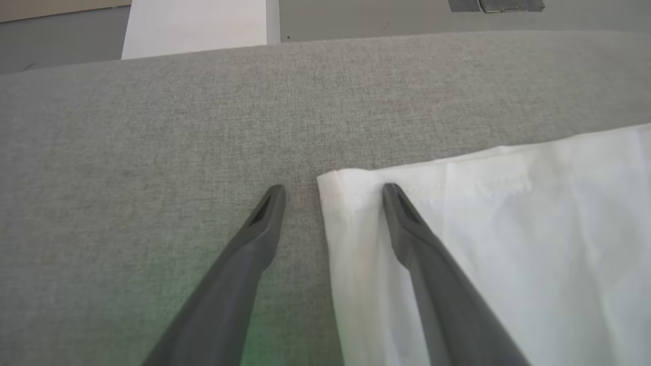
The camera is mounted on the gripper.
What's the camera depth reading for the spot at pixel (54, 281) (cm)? 9.1 centimeters.
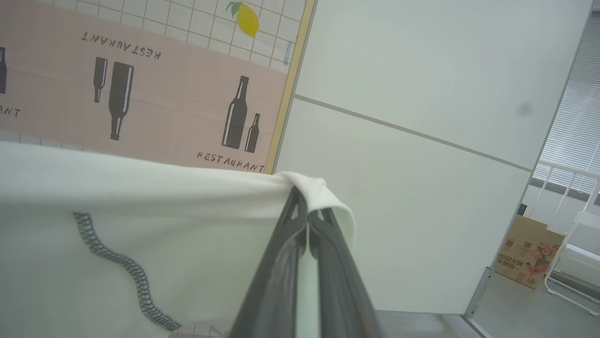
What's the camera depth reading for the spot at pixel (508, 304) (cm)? 150.2 centimeters.
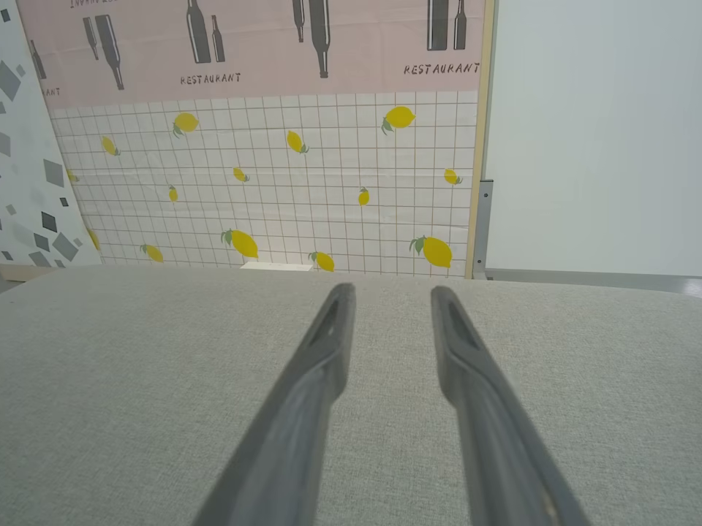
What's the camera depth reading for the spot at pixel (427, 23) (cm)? 79.4 centimeters.
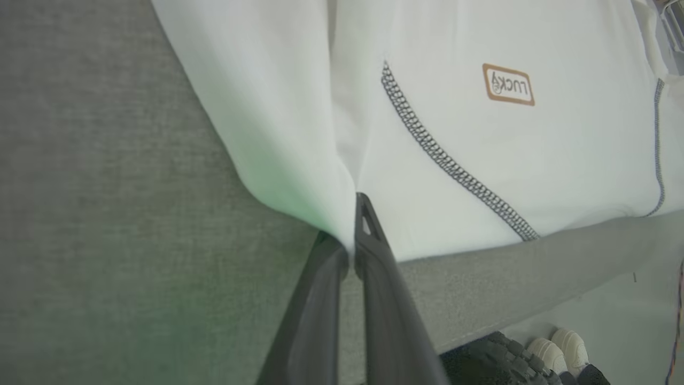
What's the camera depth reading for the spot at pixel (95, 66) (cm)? 8.0 centimeters.
